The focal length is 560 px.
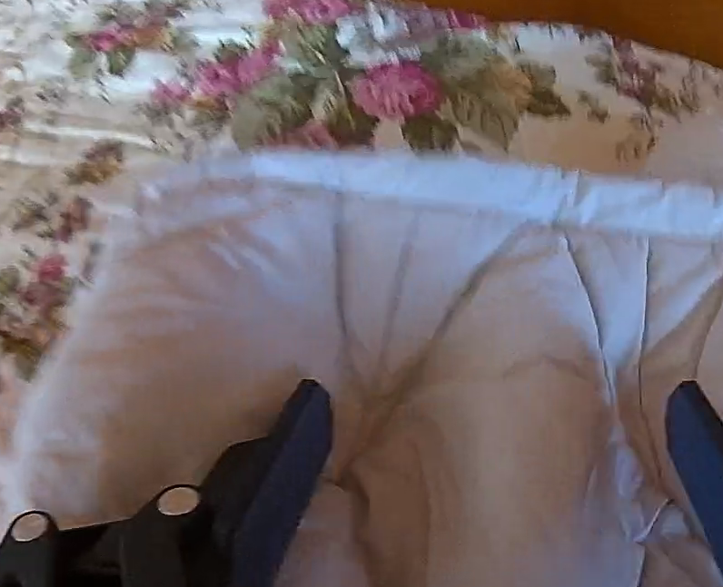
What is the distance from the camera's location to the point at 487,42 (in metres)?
0.320

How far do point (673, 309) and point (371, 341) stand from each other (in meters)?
0.101

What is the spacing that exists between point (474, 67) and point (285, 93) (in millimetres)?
112

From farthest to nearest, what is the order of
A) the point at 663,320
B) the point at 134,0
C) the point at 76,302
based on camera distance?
the point at 134,0 → the point at 76,302 → the point at 663,320

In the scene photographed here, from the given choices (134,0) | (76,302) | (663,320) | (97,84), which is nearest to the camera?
(663,320)

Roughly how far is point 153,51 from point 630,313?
0.321 meters

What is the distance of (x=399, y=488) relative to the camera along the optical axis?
14.2cm

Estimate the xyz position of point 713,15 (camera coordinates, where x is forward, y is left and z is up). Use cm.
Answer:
(32.6, -25.9, 21.3)

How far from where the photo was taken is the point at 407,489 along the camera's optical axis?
14.1 cm

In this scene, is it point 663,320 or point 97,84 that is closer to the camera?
point 663,320

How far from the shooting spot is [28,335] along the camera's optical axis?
8.07 inches

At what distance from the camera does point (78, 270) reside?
0.227 meters

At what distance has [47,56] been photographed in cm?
32.9

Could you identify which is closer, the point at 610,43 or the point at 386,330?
the point at 386,330

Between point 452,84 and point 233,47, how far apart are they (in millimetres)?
142

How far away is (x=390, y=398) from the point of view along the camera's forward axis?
162 millimetres

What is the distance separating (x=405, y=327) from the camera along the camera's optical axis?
0.554ft

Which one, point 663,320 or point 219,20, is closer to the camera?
point 663,320

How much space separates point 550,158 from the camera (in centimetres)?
26.8

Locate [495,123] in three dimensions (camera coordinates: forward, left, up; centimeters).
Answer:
(28.3, -6.9, 9.0)

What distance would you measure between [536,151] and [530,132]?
0.048ft

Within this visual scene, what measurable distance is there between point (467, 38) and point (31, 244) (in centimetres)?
27.7

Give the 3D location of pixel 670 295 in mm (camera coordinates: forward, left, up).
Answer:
(169, -103, -2)
